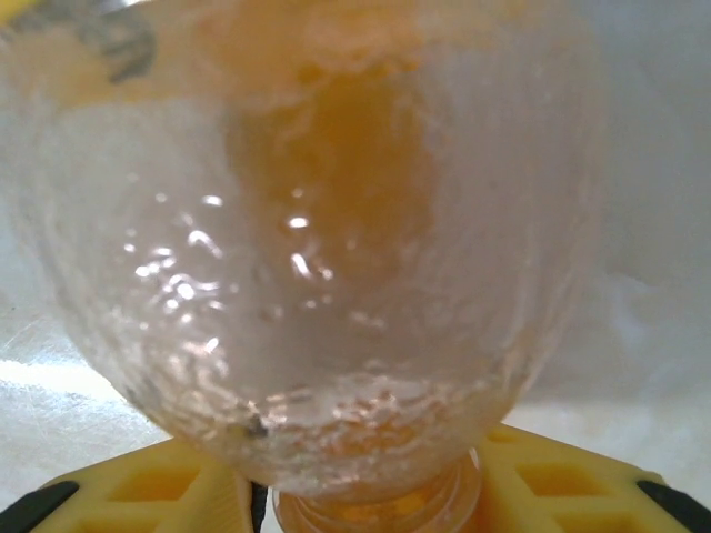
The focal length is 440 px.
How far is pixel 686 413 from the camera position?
0.338ft

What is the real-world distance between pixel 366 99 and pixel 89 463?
0.107 m

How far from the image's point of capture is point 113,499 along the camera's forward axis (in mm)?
60

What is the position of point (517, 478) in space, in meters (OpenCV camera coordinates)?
(0.024, 0.031, 0.065)

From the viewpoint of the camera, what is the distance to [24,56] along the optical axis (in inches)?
3.18

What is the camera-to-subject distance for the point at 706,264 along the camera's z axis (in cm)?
9.3

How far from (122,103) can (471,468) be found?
0.091 m

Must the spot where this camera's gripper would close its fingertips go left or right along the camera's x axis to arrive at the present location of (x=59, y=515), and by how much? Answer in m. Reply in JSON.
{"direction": "left", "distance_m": 0.039}

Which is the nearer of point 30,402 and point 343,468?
point 343,468

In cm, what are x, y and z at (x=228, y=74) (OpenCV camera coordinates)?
(-2.3, -3.5, 7.8)

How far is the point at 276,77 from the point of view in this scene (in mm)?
76

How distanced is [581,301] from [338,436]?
0.209 ft

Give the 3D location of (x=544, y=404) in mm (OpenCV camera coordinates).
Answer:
(44, 31, 102)

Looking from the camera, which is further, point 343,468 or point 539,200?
point 539,200

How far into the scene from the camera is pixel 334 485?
63mm

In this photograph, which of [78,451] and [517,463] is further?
[78,451]

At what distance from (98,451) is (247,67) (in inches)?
3.75

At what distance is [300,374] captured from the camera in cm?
6.2

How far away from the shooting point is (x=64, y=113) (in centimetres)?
8.3

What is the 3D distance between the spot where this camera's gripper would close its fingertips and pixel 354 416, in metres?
0.036

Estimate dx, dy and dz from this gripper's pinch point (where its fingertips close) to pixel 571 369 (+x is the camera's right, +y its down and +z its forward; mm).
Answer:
(49, -13, 6)

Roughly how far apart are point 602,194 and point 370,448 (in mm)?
68

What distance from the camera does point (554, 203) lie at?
8.8 centimetres
